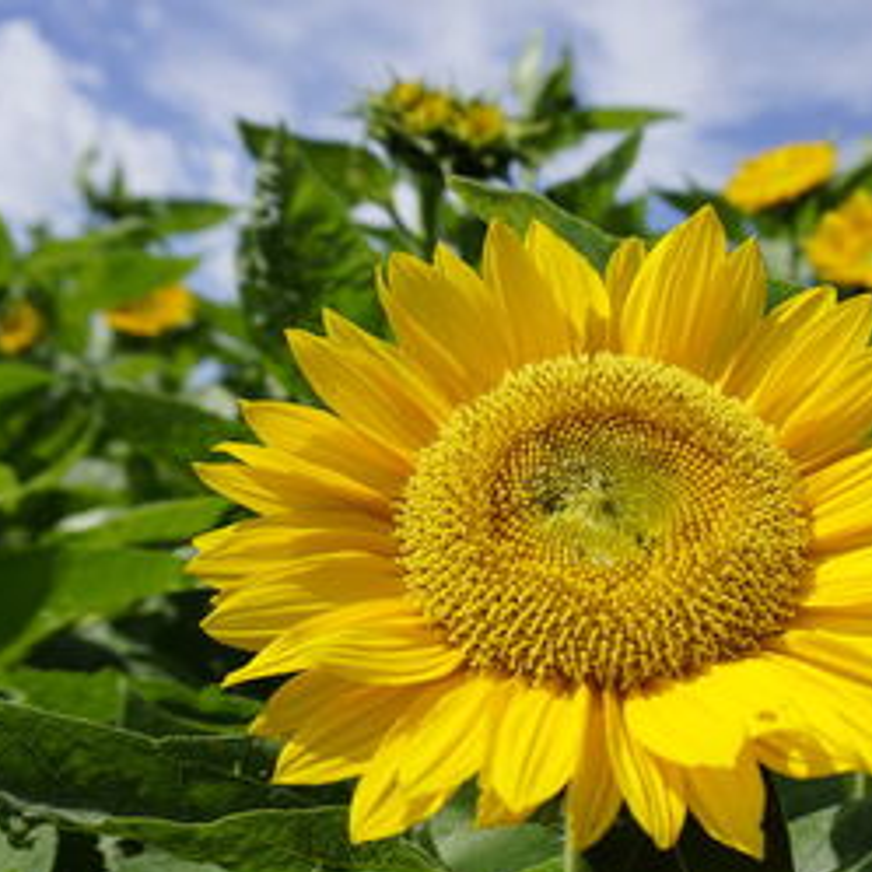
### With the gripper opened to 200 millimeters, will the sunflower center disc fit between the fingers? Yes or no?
yes

